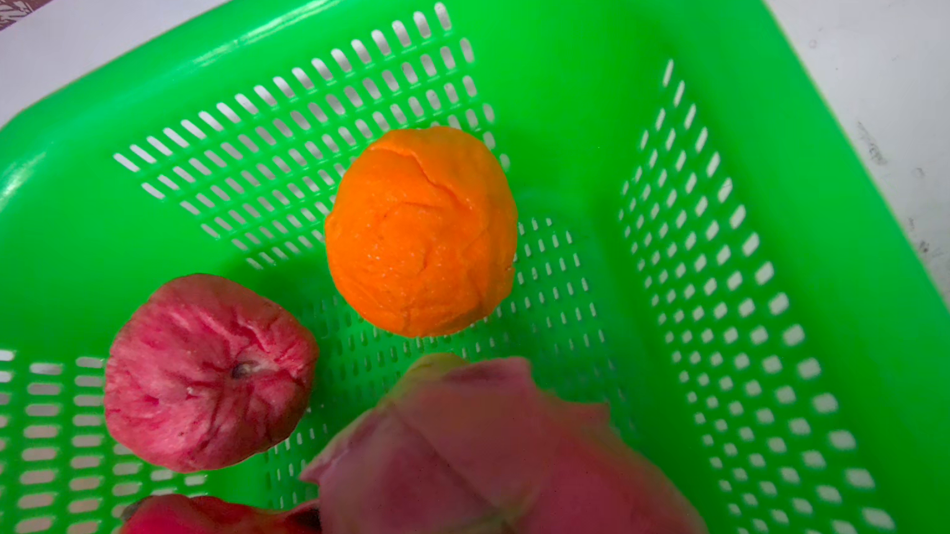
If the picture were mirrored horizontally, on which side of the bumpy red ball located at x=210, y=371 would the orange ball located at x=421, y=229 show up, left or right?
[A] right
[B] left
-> [B]
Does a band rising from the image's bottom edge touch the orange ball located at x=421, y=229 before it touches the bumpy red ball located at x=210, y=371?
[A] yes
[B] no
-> [B]
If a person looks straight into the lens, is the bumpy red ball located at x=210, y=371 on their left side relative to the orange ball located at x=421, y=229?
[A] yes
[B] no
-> [B]
